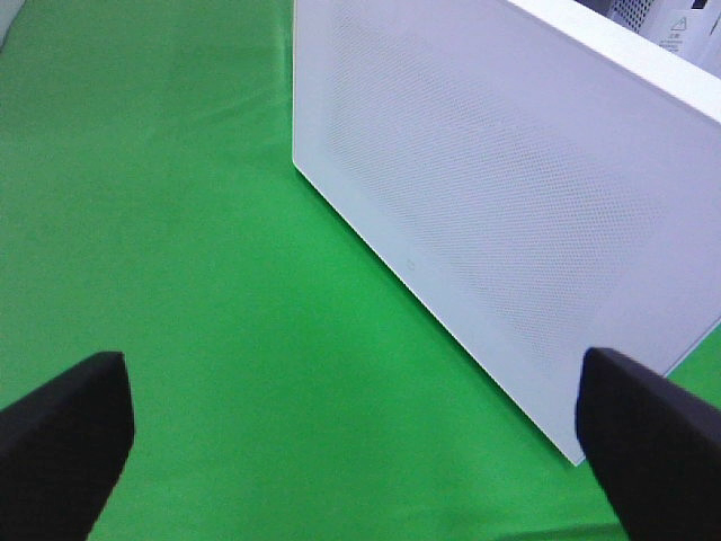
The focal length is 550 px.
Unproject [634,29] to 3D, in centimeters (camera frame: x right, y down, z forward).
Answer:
(23.8, -18.6, 48.3)

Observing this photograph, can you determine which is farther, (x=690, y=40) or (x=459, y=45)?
(x=690, y=40)

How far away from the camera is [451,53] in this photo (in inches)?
11.22

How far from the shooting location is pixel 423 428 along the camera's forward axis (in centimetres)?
36.8

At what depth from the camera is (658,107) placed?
0.687 ft

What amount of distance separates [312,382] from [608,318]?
0.654ft

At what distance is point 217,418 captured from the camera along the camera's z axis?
0.365m

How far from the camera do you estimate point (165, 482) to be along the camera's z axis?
33.8 centimetres

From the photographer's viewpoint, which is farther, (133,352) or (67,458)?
(133,352)

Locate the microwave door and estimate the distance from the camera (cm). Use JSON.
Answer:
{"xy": [507, 193], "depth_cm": 29.2}

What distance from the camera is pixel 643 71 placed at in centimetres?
21.1

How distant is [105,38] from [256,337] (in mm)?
445

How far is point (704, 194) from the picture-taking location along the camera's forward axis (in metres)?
0.209

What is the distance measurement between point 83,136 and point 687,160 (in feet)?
1.670

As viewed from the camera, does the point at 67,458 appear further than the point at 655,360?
No

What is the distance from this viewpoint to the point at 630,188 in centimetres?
23.3

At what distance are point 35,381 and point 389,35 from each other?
12.57 inches

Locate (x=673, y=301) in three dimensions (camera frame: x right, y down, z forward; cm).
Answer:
(13.4, 2.4, 23.9)
